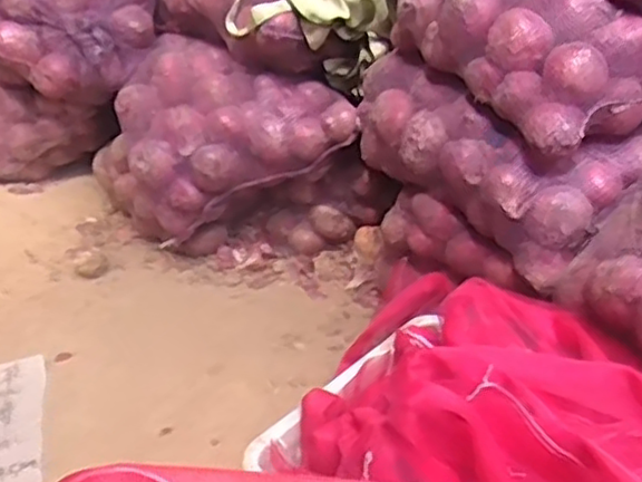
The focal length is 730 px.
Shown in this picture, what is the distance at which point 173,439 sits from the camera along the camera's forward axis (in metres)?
1.209

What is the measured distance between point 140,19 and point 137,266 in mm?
494

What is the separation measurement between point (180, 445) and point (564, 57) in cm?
82.4

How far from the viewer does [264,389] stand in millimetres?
1291

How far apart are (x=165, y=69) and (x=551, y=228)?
2.733 feet

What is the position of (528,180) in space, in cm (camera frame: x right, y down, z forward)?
(29.9, -8.8, 102.4)

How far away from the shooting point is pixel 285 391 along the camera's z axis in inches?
50.60

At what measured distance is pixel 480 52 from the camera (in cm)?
102.3

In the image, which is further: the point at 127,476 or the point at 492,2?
the point at 492,2

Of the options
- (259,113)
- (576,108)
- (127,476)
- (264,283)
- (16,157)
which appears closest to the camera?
(127,476)

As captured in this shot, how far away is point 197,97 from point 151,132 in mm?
111

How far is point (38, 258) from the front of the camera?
159.8cm

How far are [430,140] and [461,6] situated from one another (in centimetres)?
20.8

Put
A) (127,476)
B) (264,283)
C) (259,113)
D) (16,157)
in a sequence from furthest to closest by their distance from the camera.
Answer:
1. (16,157)
2. (264,283)
3. (259,113)
4. (127,476)

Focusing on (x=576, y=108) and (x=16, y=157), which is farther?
(x=16, y=157)

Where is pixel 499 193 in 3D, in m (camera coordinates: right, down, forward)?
(0.257, -0.068, 1.026)

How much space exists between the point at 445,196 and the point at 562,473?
590 millimetres

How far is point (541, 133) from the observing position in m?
0.949

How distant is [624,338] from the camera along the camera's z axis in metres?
0.849

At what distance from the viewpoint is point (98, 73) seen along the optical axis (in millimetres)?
1494

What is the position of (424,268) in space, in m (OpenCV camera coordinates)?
(0.180, 0.048, 1.261)

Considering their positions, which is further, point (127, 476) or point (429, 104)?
point (429, 104)

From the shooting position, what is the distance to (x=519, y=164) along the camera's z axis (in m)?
1.032
